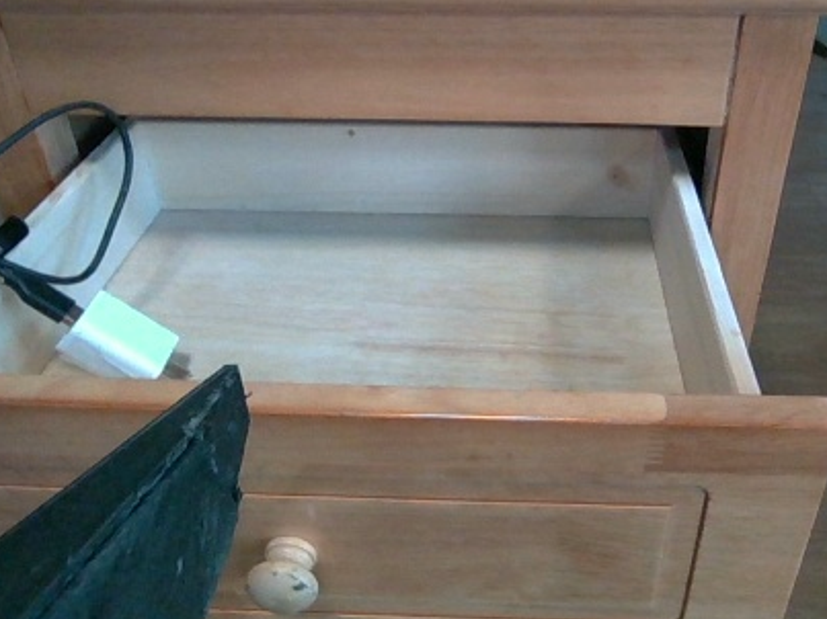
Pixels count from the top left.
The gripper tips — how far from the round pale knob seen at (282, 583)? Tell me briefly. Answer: Roughly 0.223 m.
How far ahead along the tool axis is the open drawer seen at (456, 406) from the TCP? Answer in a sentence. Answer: I'd say 0.118 m.
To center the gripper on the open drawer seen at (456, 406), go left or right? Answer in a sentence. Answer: I'd say left.
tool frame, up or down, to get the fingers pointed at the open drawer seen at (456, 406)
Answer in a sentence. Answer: Go down.
